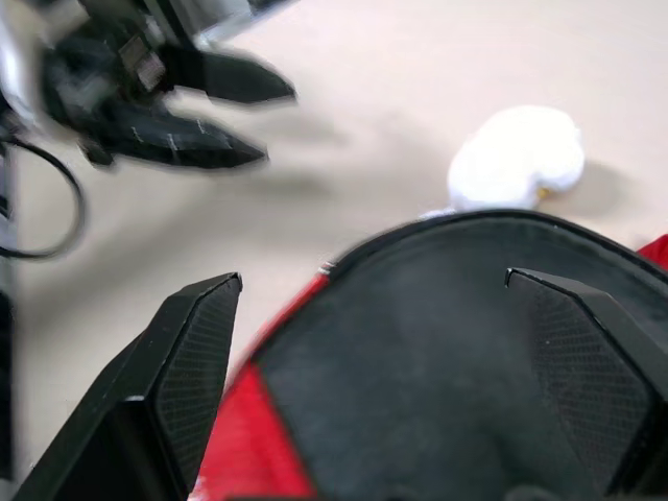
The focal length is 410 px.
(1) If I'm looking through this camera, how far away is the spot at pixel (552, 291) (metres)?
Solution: ~0.084 m.
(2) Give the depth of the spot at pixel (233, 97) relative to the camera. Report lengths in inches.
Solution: ~9.2 in.
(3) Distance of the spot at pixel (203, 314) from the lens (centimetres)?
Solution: ~7.7 cm.
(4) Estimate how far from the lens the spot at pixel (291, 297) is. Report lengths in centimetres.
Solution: ~21.8 cm.
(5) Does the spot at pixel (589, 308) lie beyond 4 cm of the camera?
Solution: Yes.
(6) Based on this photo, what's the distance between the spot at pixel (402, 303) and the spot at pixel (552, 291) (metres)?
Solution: ~0.107 m.
